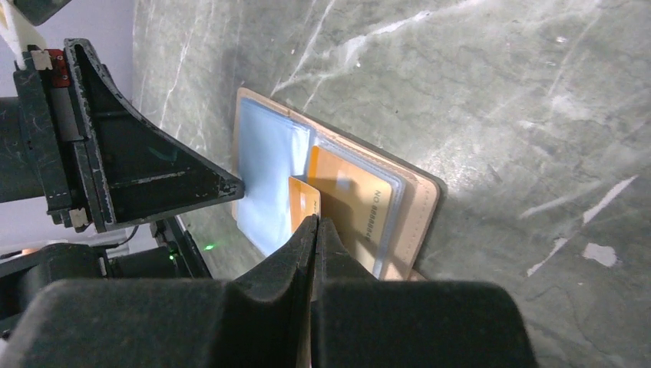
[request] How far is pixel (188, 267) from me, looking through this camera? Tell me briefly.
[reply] Pixel (188, 267) lies at roughly 13.9 inches from the camera.
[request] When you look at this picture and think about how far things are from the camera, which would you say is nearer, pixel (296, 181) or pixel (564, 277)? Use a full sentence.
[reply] In this photo, of pixel (296, 181) and pixel (564, 277), the one closer to the camera is pixel (564, 277).
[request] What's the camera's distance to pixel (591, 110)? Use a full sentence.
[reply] By my estimate, pixel (591, 110) is 3.6 inches from the camera.
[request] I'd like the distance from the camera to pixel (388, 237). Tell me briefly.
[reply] Along the camera's viewing axis, pixel (388, 237) is 5.6 inches out.
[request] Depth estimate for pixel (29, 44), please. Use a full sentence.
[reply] The estimated depth of pixel (29, 44) from the camera is 6.6 inches.
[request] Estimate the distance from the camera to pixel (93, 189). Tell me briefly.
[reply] Pixel (93, 189) lies at roughly 6.9 inches from the camera.
